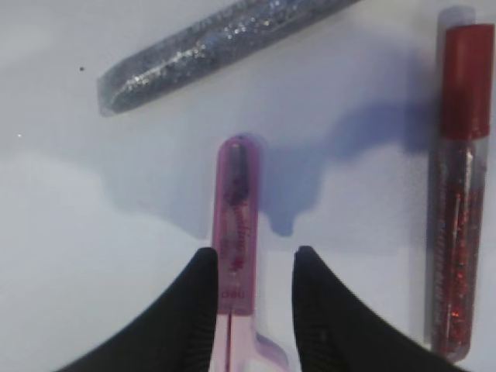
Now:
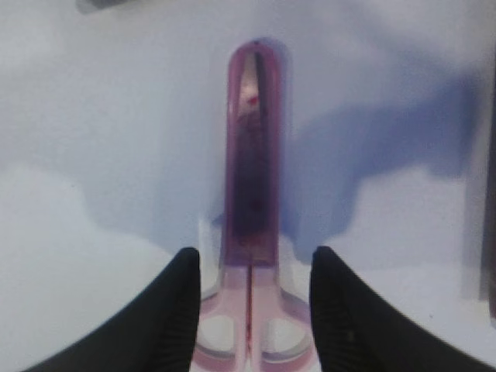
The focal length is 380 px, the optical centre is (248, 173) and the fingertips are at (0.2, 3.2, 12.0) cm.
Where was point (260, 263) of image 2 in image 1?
[239, 311]
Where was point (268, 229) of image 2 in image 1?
[247, 283]
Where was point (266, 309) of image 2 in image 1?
[243, 351]
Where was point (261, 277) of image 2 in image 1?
[239, 324]
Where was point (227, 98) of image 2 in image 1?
[216, 179]
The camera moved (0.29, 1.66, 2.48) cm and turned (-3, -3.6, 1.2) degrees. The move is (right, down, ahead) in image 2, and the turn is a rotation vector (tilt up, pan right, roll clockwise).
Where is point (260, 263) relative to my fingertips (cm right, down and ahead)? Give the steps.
In image 1: (239, 311)
Lens distortion: small
Corrected for the turn = (239, 311) rotated by (3, 3.6, -1.2) degrees = (265, 289)
Disparity in y = 289 - 263 = 26 px
Pixels from centre = 289 - 173 = 116 px
Depth = (focal length * move down - pixels from centre * move ahead) / disparity = (380 * 1.66 - 116 * 2.48) / 26 = (630.8 - 287.68) / 26 = 343.12 / 26 = 13.2 cm
Right of the camera = (x - centre x) * depth / focal length = (260 - 248) * 13.2 / 380 = 0.4 cm
Down from the camera = (y - centre y) * depth / focal length = (263 - 173) * 13.2 / 380 = 3.1 cm
From the fingertips = (right, down, depth) - fingertips = (0.4, 3.1, 13.2) - (0.2, 3.2, 12.0) = (0.2, -0.1, 1.2) cm
Would the fingertips close on that exact spot? maybe
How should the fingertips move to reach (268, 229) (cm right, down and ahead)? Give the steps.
In image 1: (247, 283)
Lens distortion: small
Corrected for the turn = (247, 283) rotated by (3, 3.6, -1.2) degrees = (273, 262)
Disparity in y = 262 - 229 = 33 px
Pixels from centre = 262 - 173 = 89 px
Depth = (focal length * move down - pixels from centre * move ahead) / disparity = (380 * 1.66 - 89 * 2.48) / 33 = (630.8 - 220.72) / 33 = 410.08 / 33 = 12.4 cm
Right of the camera = (x - centre x) * depth / focal length = (268 - 248) * 12.4 / 380 = 0.7 cm
Down from the camera = (y - centre y) * depth / focal length = (229 - 173) * 12.4 / 380 = 1.8 cm
From the fingertips = (right, down, depth) - fingertips = (0.7, 1.8, 12.4) - (0.2, 3.2, 12.0) = (0.5, -1.4, 0.4) cm
Would the fingertips close on that exact spot? maybe
